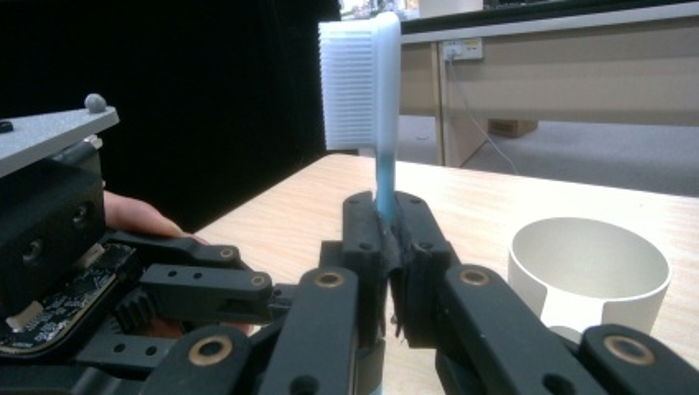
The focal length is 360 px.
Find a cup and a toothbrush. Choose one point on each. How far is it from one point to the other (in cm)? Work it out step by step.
Cup: pixel (589, 272), depth ≈ 23.0 cm
Toothbrush: pixel (360, 43), depth ≈ 8.1 cm
Gap across the image ≈ 17.4 cm
Depth gap = 23.0 - 8.1 = 14.9 cm
Straight-line distance = √(gap across the image² + depth gap²) = √(17.4² + 14.9²) = 22.9 cm
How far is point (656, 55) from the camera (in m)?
1.19
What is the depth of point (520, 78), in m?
1.49
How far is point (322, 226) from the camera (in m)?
0.45
